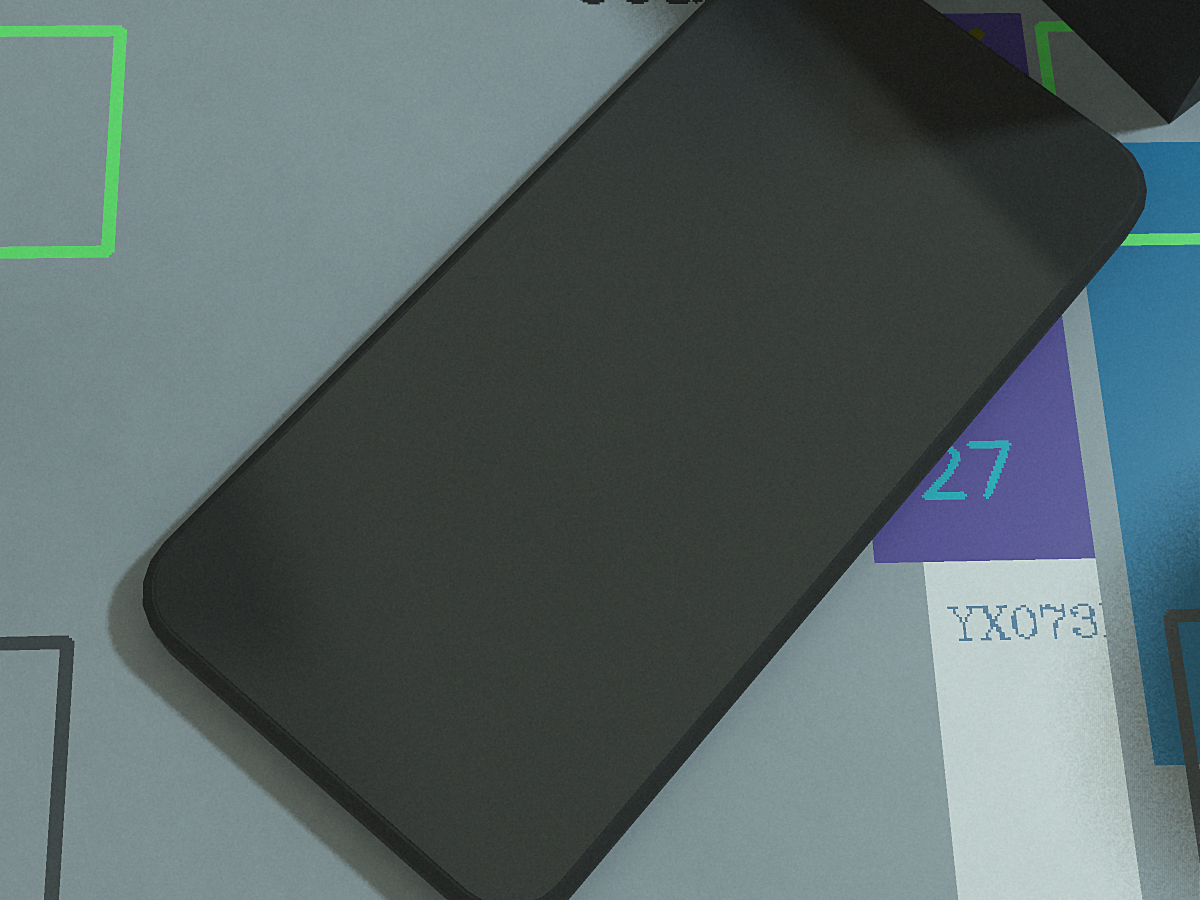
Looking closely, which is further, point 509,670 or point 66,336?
point 66,336

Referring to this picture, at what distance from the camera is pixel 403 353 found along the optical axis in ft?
0.908

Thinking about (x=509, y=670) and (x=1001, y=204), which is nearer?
(x=509, y=670)

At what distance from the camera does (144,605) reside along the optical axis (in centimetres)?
26.3

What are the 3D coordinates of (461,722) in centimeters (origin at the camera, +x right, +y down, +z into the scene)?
(-1.9, 3.6, 25.8)

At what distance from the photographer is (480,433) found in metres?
0.273

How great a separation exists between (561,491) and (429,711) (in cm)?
3.6

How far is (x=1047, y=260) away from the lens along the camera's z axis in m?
0.288

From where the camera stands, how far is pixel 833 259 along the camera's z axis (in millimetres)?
286

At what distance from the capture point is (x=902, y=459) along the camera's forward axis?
0.275 metres

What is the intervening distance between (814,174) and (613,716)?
89 mm

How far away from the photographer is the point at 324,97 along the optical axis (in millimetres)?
301

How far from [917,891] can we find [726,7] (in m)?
0.137

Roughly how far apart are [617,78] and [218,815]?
0.423 ft

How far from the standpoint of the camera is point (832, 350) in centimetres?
28.0

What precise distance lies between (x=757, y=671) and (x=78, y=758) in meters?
0.093

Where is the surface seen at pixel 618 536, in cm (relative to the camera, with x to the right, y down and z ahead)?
(0.3, 1.2, 26.8)

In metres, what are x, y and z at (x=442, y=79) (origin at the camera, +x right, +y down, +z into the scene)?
(-0.025, -0.058, 0.303)

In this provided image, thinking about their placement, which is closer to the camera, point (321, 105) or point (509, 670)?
point (509, 670)

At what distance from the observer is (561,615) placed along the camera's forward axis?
0.264 m
